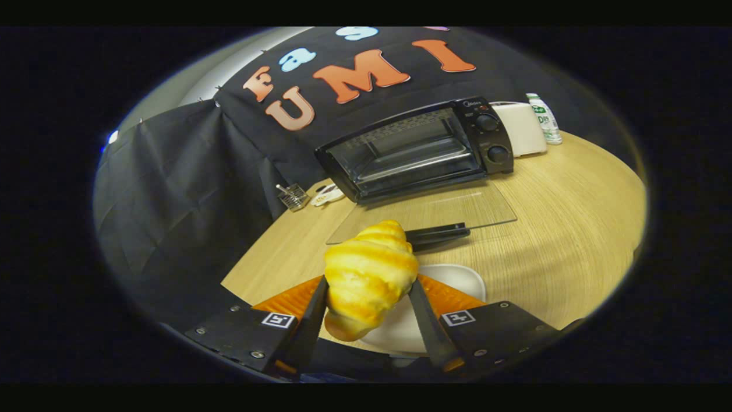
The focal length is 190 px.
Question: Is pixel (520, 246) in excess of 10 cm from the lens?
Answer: Yes

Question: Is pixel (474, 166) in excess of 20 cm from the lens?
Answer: Yes

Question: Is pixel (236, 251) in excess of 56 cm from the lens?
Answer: Yes

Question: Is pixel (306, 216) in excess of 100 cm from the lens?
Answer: No

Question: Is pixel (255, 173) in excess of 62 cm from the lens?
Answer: Yes

